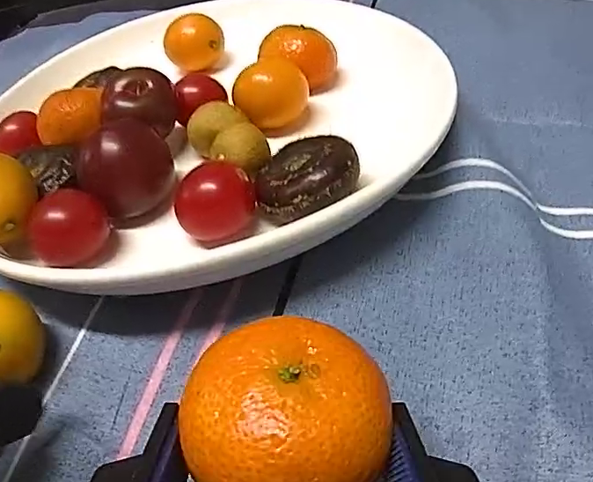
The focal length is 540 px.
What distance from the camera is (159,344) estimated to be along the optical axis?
18.8cm

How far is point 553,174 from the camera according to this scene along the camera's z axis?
0.759 ft

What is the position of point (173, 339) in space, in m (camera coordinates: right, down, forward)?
(-0.044, 0.035, 0.188)

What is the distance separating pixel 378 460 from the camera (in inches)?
3.97

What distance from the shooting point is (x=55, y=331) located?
0.645 ft

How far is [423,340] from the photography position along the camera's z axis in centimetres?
17.5

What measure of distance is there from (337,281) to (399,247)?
3.0 cm

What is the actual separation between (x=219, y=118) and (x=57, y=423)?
0.145 m

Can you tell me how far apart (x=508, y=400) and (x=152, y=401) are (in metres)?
0.115

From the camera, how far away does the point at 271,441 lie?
0.307ft

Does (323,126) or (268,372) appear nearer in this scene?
(268,372)

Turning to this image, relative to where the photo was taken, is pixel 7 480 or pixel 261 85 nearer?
pixel 7 480

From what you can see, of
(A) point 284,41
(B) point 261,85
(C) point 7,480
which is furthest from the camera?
(A) point 284,41

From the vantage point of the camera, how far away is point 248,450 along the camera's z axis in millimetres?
94

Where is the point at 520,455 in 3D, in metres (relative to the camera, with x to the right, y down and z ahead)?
(0.065, 0.060, 0.138)

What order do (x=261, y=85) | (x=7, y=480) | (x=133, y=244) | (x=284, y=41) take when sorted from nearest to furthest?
(x=7, y=480), (x=133, y=244), (x=261, y=85), (x=284, y=41)

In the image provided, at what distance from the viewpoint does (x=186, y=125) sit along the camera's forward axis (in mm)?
245

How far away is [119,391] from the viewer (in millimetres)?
175

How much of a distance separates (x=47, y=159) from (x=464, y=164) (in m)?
0.187

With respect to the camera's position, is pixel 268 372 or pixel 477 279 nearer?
pixel 268 372

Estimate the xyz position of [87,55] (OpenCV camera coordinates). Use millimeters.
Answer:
(-139, -126, 330)

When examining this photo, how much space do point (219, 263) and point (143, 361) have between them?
0.051 metres

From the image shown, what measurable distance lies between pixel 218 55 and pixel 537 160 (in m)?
0.196
